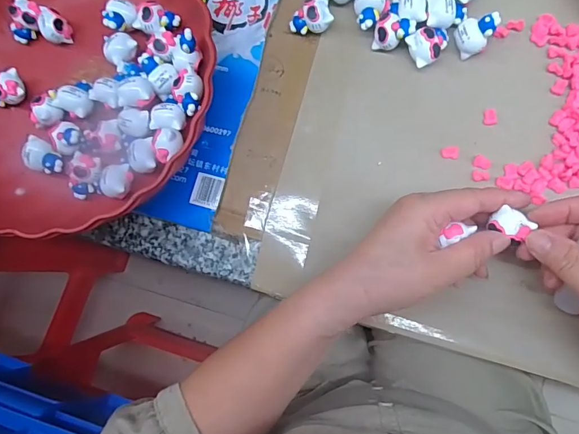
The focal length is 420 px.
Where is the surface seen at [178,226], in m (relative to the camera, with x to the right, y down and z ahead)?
(-0.089, 0.009, 0.358)

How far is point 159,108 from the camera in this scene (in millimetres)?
336

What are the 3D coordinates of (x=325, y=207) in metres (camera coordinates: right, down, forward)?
(0.030, -0.007, 0.330)

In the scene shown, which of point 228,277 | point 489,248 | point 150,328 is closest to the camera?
point 489,248

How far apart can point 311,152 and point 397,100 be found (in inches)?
3.08

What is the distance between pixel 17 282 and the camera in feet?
4.19

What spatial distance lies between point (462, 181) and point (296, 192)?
127 mm

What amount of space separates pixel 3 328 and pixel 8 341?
5.6 cm

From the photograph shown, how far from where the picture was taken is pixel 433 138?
0.32 metres

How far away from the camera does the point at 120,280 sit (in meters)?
1.15

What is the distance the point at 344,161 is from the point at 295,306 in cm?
12.1

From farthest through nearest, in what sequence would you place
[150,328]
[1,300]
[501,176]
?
1. [1,300]
2. [150,328]
3. [501,176]

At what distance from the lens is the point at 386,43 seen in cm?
32.7

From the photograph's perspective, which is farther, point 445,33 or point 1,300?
point 1,300

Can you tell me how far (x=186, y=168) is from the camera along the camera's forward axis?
1.152 feet

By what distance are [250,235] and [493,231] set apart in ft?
0.58

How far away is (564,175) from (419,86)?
0.409 feet

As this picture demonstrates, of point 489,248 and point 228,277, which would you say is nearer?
point 489,248

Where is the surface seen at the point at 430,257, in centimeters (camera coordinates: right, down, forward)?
(8.7, 2.5, 25.1)

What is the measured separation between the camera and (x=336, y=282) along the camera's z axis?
0.888 ft

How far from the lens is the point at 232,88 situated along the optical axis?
35.6 centimetres

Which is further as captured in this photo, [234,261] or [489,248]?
[234,261]

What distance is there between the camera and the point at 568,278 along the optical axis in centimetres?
23.6
